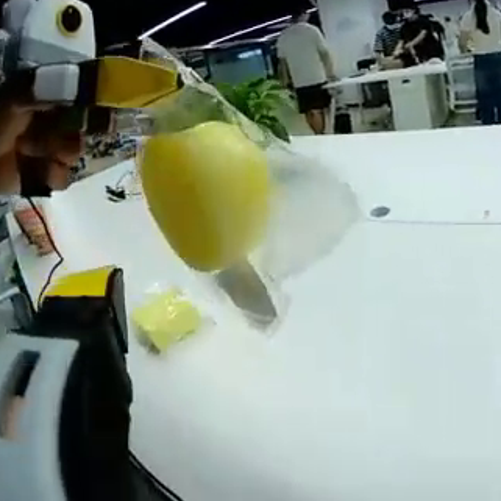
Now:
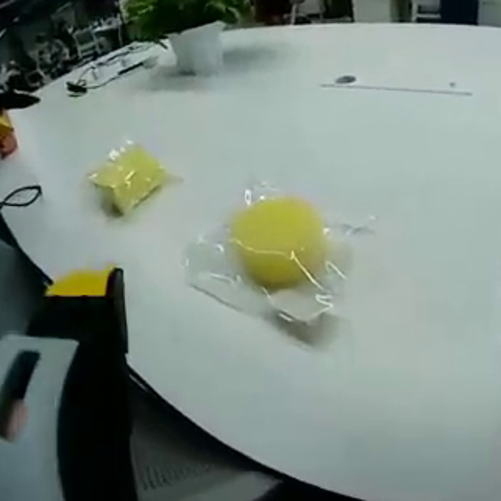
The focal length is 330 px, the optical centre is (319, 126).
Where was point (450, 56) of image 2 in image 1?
[484, 172]
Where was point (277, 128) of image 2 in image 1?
[309, 272]
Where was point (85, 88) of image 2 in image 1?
[123, 194]
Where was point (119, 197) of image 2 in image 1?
[156, 339]
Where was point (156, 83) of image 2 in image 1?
hidden
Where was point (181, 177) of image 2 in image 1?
[216, 322]
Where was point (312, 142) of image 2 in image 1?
[342, 291]
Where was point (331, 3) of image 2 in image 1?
[370, 95]
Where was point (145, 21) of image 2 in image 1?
hidden
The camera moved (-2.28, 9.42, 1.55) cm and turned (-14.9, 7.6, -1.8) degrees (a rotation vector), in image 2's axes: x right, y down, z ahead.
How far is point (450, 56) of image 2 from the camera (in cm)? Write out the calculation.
In image 1: (484, 172)
Lens distortion: too large to triangulate
Depth by eye ≈ 71.6 cm
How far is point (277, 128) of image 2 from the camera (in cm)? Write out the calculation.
In image 1: (309, 272)
Lens distortion: too large to triangulate
Depth by eye ≈ 50.2 cm
